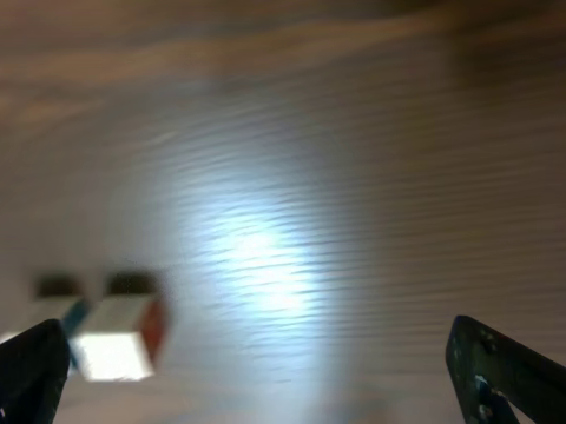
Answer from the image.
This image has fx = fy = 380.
The red-faced cube near (118,336) appears at a camera distance of 17.4 centimetres.
A straight line from the spot at (74,61) to the spot at (39,343) would be 11.8 centimetres long.
The spot at (531,293) lies at roughly 18.4 centimetres from the camera.
Between the spot at (74,61) and the spot at (182,404), the one closer to the camera is the spot at (74,61).
Given the spot at (39,343) and the spot at (193,126), the farther one from the lens is the spot at (193,126).
A straight line from the spot at (526,204) to the red-faced cube near (118,336) would be 18.8 centimetres long.
Given the spot at (380,24) and the spot at (526,204), the farther one from the lens is the spot at (526,204).
The spot at (182,404) lies at a distance from the spot at (380,24) of about 23.2 centimetres.
